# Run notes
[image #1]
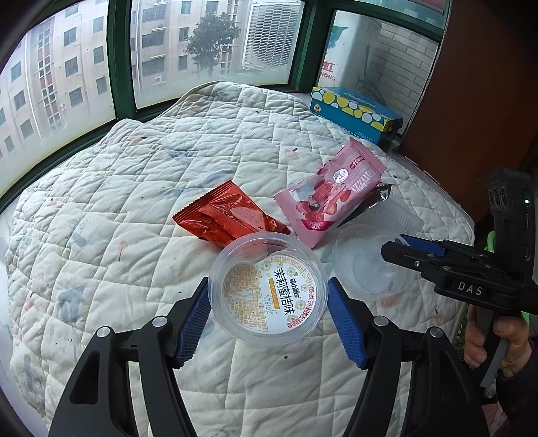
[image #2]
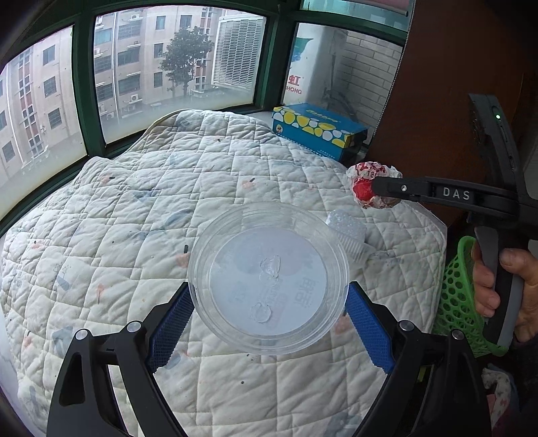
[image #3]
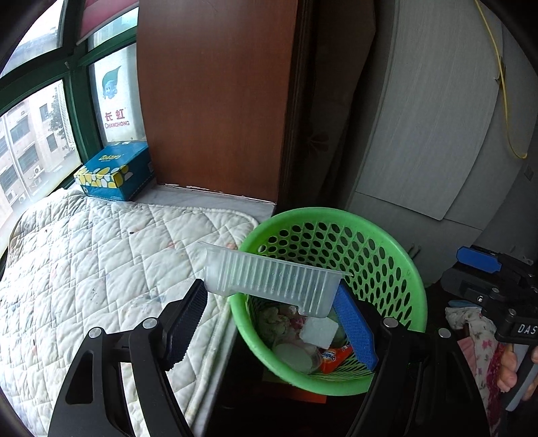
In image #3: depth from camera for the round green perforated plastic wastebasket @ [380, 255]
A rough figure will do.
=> 0.31 m.
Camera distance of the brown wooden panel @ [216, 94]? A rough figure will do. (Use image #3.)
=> 0.28 m.
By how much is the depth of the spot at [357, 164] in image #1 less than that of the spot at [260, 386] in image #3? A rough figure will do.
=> 0.13 m.
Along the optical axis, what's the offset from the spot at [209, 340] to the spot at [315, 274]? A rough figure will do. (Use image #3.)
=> -0.12 m.
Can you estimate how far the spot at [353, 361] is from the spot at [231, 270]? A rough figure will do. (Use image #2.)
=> 0.18 m.
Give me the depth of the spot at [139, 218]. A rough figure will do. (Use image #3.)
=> 0.36 m.
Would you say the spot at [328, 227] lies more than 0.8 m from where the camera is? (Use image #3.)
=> No.
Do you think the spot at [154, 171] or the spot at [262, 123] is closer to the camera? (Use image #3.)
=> The spot at [262, 123].
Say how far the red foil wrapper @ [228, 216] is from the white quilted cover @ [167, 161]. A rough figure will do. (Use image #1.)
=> 0.18 m.
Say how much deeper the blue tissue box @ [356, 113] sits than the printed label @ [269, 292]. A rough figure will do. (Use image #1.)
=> 0.29 m.
